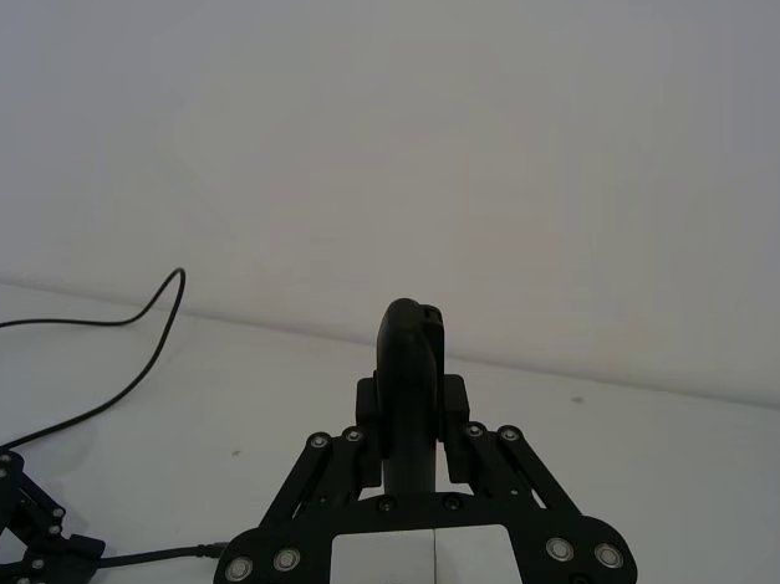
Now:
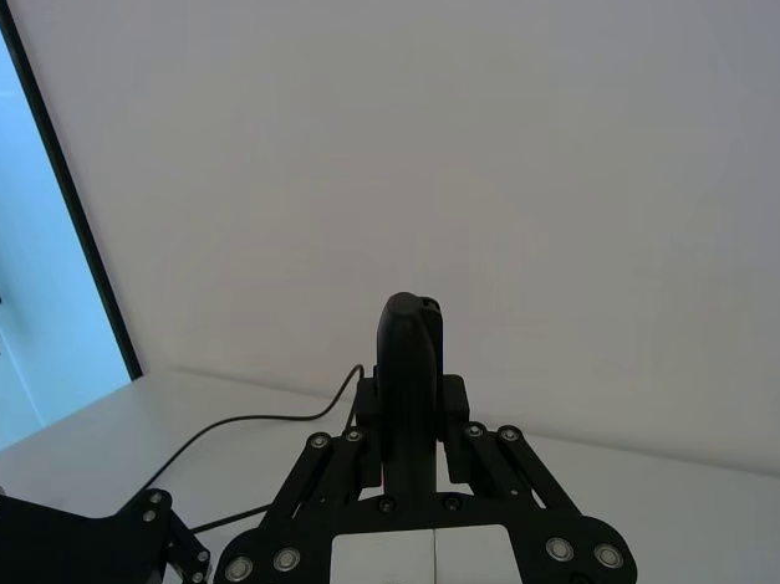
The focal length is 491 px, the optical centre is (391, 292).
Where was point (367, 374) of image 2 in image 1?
[191, 279]
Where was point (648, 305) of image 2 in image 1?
[468, 219]
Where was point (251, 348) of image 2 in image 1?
[51, 246]
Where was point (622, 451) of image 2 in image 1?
hidden
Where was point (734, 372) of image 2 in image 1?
[530, 284]
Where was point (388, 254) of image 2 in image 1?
[221, 146]
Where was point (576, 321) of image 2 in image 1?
[404, 231]
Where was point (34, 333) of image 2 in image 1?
out of view
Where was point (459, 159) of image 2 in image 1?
[305, 49]
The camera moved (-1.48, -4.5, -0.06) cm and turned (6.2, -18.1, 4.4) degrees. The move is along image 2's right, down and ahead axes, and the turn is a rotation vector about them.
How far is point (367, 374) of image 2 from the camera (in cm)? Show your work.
Same point in image 1: (191, 279)
Lens distortion: small
With the camera's turn undone = (191, 279) rotated by (-6.2, 18.1, -4.4) degrees = (357, 340)
Parallax in y = 340 - 374 = -34 px
Pixels from centre = 340 - 292 = 48 px
Depth = (focal length * move down - pixels from centre * move ahead) / parallax = (491 * (-4.5) - 48 * (-0.06)) / (-34) = (-2209.5 - (-2.88)) / (-34) = -2206.62 / (-34) = 64.9 cm
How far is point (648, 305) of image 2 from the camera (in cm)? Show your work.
Same point in image 1: (468, 219)
Lens distortion: small
With the camera's turn undone = (468, 219) rotated by (-6.2, 18.1, -4.4) degrees = (635, 256)
Parallax in y = 256 - 305 = -49 px
Pixels from centre = 256 - 292 = -36 px
Depth = (focal length * move down - pixels from centre * move ahead) / parallax = (491 * (-4.5) - (-36) * (-0.06)) / (-49) = (-2209.5 - 2.16) / (-49) = -2211.66 / (-49) = 45.1 cm
